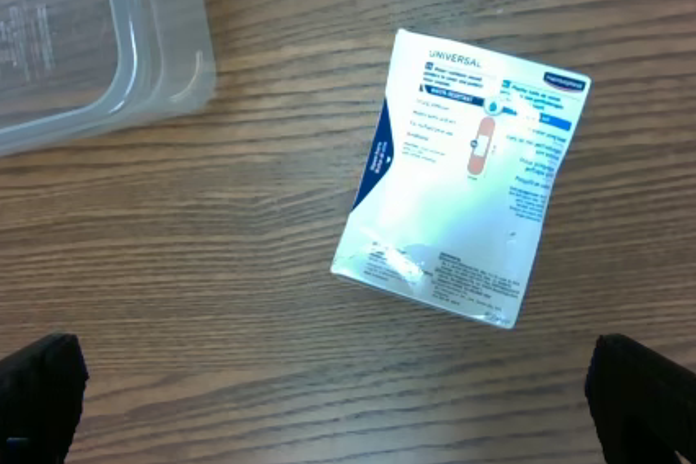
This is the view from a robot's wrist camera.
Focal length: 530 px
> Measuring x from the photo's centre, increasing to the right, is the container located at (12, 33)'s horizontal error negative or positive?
negative
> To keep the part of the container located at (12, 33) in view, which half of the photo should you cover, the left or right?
right
